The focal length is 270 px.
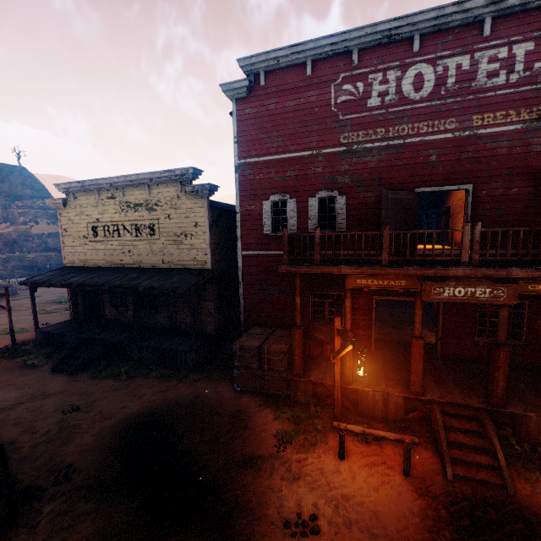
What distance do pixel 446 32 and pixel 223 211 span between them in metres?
10.8

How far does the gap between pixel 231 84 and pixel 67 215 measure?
39.0 feet

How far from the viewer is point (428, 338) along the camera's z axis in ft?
39.9

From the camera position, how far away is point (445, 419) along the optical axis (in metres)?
7.39

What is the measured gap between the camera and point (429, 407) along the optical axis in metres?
7.99

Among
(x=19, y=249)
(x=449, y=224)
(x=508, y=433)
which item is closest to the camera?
(x=508, y=433)

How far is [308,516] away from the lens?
5.60m

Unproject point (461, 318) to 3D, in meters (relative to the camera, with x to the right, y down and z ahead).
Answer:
(6.99, 1.74, 9.88)

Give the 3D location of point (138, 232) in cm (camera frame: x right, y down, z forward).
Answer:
(-689, -196, 1409)

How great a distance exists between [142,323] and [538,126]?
18232mm

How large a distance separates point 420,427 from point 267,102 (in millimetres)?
12812

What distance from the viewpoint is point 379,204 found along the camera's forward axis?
10.3 m

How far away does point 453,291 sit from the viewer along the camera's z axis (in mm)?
7008

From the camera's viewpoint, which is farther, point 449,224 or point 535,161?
point 449,224

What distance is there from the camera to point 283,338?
10492 mm

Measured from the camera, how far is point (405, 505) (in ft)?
18.9

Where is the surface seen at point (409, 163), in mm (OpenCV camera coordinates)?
(5028, -3867, 9781)

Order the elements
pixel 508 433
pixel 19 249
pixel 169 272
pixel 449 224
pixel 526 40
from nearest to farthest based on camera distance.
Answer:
pixel 508 433 < pixel 526 40 < pixel 169 272 < pixel 449 224 < pixel 19 249

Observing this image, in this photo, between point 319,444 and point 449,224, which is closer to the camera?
point 319,444

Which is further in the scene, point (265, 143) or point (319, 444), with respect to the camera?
point (265, 143)

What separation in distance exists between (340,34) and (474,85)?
4912 mm

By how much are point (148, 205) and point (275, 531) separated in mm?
13383

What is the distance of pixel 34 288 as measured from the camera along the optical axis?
14781 millimetres
